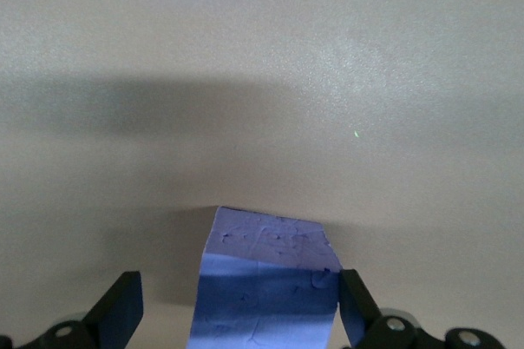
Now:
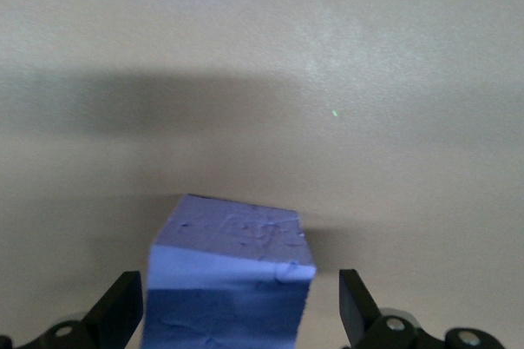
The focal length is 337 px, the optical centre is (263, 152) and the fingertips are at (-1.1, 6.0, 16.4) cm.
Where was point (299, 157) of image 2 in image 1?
[308, 163]
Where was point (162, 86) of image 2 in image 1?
[172, 91]
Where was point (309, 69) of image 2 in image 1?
[317, 77]
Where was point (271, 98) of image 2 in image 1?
[278, 105]
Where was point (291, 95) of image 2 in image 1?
[299, 102]
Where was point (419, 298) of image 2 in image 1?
[421, 297]
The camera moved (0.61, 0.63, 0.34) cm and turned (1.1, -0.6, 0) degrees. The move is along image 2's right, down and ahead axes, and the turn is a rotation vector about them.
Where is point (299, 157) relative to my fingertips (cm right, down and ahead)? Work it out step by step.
Same point in image 1: (308, 163)
Lens distortion: small, but the point shifts too little to triangulate reliably
Depth by eye ≈ 17.3 cm
Right of the camera = (x − centre x) × depth ÷ focal length = (299 − 263) × 17.3 ÷ 337 = 1.8 cm
Down from the camera = (y − centre y) × depth ÷ focal length = (157 − 152) × 17.3 ÷ 337 = 0.3 cm
Offset = (right, down, depth) − fingertips = (1.8, 0.3, 17.3) − (-1.1, 6.0, 16.4) = (2.9, -5.7, 0.9) cm
Between the fingers? no
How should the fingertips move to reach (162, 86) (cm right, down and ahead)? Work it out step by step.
Same point in image 1: (172, 91)
Lens distortion: small
Without the rotation = (172, 91) rotated by (-1.1, 0.6, 0) degrees = (176, 98)
Shift in x = 176 − 162 = 14 px
Pixels from centre = 176 − 263 = -87 px
Depth = (focal length × move right − pixels from centre × move ahead) ÷ shift = (337 × 0.61 − (-87) × 0.34) ÷ 14 = (205.57 − (-29.58)) ÷ 14 = 235.15 ÷ 14 = 16.8 cm
Right of the camera = (x − centre x) × depth ÷ focal length = (162 − 263) × 16.8 ÷ 337 = -5.0 cm
Down from the camera = (y − centre y) × depth ÷ focal length = (86 − 152) × 16.8 ÷ 337 = -3.3 cm
Offset = (right, down, depth) − fingertips = (-5.0, -3.3, 16.8) − (-1.1, 6.0, 16.4) = (-3.9, -9.3, 0.4) cm
Between the fingers? no
